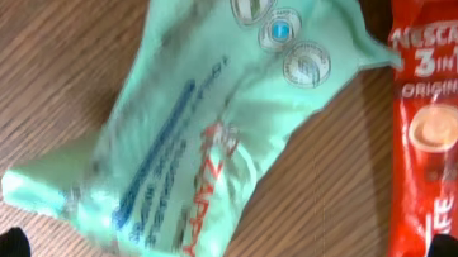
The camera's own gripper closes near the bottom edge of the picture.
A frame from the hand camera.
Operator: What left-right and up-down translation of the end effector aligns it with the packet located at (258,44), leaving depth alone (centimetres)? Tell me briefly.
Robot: The offset is 0.9 cm right and 3.5 cm up.
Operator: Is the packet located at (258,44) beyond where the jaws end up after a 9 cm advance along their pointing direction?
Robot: No
